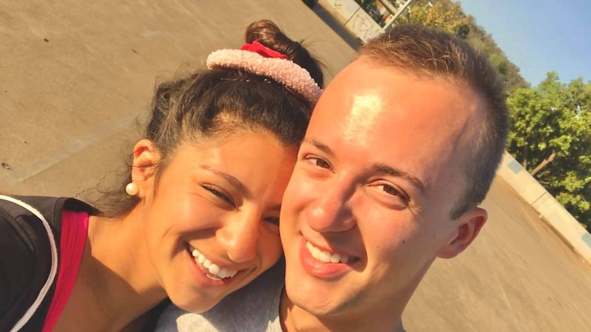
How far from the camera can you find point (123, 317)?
2.07m

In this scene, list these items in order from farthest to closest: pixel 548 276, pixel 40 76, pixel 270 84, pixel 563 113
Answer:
pixel 563 113
pixel 548 276
pixel 40 76
pixel 270 84

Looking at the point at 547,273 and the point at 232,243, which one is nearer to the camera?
the point at 232,243

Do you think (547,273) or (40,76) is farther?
(547,273)

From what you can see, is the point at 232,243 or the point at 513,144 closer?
the point at 232,243

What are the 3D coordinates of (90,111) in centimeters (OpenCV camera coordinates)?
(-214, -57, 486)

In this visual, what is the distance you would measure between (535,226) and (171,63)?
1152 cm

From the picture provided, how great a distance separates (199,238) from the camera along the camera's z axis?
70.8 inches

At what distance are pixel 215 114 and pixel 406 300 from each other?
1.15 m

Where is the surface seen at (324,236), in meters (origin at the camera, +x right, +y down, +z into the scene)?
(0.10, 0.25, 1.64)

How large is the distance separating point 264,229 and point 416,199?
0.62 meters

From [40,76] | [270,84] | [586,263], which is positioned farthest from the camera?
[586,263]

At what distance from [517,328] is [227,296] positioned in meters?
6.17

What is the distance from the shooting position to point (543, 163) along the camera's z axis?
57.7 ft

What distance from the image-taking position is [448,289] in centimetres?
653

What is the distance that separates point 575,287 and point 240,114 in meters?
11.6

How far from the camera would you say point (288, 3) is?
16125 mm

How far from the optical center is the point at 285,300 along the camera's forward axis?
2.02 metres

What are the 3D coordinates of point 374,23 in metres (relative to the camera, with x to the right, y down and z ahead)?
(3.75, -6.75, 21.98)

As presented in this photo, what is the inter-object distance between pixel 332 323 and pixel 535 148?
712 inches

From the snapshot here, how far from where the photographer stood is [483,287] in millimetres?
7266

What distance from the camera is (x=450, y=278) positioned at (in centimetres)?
684

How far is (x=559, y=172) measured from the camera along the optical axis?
17609mm
